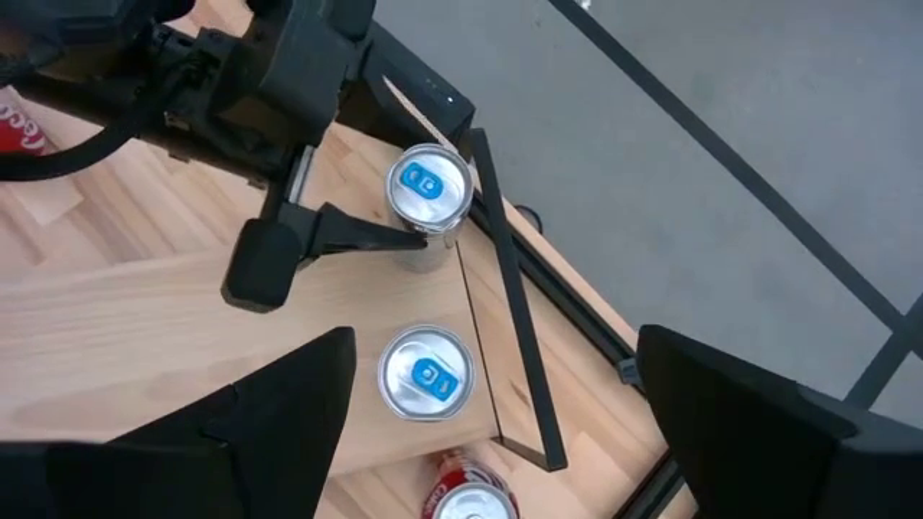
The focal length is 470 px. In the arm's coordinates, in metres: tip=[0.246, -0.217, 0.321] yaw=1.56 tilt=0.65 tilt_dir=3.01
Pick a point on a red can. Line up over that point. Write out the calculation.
Red can: at (469, 495)
Going straight down, the gripper lands at: (450, 374)
Offset right in the picture: about 0.018 m
Offset up in the picture: about -0.070 m
Picture right, in the arm's axes = (cos(yaw), sin(yaw)) = (cos(1.56), sin(1.56)) = (0.011, 1.000)
Picture up, in the arm's axes = (-sin(yaw), cos(yaw)) = (-1.000, 0.011)
Move = offset right * picture right + offset up * picture up = 0.018 * (0.011, 1.000) + (-0.070) * (-1.000, 0.011) = (0.070, 0.017) m
Goal = tip + move = (0.246, -0.217) + (0.070, 0.017) = (0.316, -0.200) m
Distance to move = sqrt(0.070^2 + 0.017^2) = 0.072 m
Already lined up (within 0.02 m)? 0.072 >= 0.02, so no
